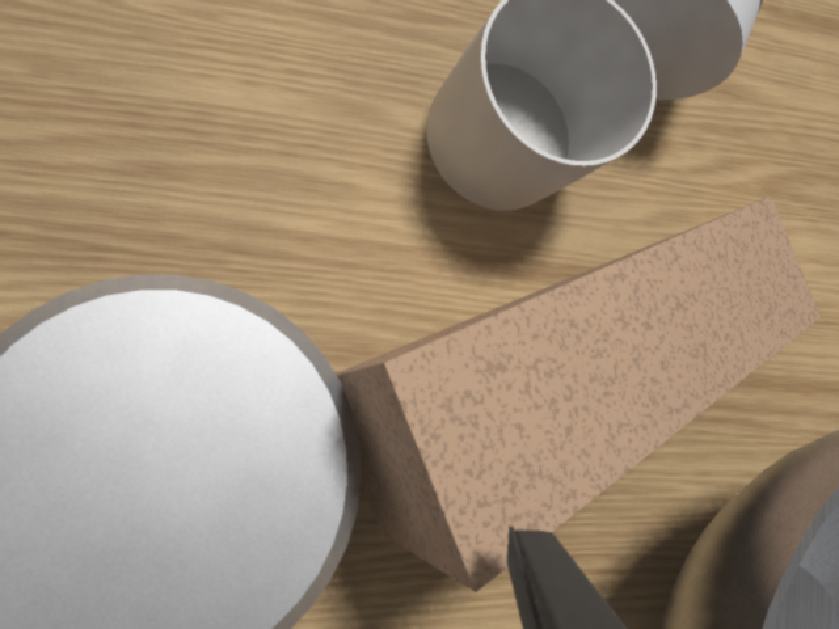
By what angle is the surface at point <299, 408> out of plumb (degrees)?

90°.

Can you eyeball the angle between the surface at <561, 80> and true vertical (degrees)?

2°.

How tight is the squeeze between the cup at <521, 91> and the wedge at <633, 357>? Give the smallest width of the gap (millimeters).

23 millimeters.

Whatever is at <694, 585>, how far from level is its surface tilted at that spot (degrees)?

70°.

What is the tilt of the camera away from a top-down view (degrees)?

19°.

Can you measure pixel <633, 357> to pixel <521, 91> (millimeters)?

90 millimeters.

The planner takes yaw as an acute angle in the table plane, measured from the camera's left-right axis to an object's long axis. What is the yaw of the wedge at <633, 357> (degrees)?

23°.

